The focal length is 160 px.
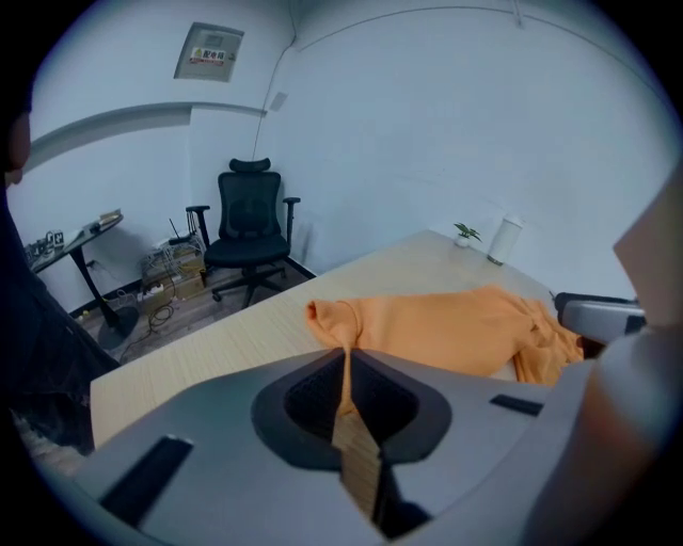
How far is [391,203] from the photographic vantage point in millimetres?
794

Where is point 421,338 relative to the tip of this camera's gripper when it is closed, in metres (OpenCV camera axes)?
(0.075, 0.019, 0.049)

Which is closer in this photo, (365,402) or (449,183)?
(365,402)

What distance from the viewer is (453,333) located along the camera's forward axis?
16.5 cm

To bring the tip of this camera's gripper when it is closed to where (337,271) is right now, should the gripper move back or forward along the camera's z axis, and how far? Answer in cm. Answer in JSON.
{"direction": "forward", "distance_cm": 15.0}

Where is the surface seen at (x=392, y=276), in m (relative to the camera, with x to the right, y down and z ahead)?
(0.082, 0.008, 0.270)

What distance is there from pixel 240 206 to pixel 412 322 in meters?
1.390

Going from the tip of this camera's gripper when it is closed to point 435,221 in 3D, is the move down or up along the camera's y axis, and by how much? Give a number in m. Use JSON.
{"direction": "up", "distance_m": 0.293}

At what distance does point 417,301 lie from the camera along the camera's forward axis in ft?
0.656

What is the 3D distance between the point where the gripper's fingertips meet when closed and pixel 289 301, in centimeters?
11.3

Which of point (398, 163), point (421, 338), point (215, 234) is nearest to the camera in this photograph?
point (421, 338)

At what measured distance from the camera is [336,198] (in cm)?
100.0

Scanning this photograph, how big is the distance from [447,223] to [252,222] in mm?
1313

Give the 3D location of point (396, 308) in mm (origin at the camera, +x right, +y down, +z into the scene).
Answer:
(61, 43, 181)

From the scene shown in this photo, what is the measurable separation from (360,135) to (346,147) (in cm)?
11.1

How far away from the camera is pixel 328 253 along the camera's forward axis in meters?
1.214

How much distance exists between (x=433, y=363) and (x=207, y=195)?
1.699 metres

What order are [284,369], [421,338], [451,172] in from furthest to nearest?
1. [451,172]
2. [421,338]
3. [284,369]

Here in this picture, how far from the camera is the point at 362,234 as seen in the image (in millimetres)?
970

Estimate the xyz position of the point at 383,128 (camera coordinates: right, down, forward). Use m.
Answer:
(0.203, -0.745, 0.661)

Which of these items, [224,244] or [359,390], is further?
[224,244]

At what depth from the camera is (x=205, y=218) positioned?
1.106 meters

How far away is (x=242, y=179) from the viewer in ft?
3.460

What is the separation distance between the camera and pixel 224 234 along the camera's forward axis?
105.7cm

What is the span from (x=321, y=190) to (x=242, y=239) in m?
0.667

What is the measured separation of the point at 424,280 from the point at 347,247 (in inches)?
32.84

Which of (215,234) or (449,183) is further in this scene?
(215,234)
